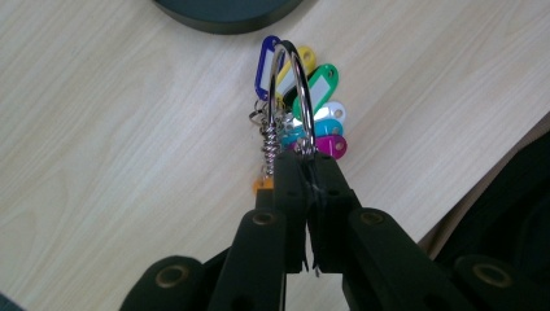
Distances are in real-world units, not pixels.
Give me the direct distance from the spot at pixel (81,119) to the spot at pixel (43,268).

about 126 mm

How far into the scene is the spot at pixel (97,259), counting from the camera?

about 226 mm

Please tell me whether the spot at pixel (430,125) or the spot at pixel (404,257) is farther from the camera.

the spot at pixel (430,125)

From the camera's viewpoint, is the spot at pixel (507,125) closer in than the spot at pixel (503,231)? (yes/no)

yes

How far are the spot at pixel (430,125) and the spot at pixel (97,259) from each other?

about 288 mm

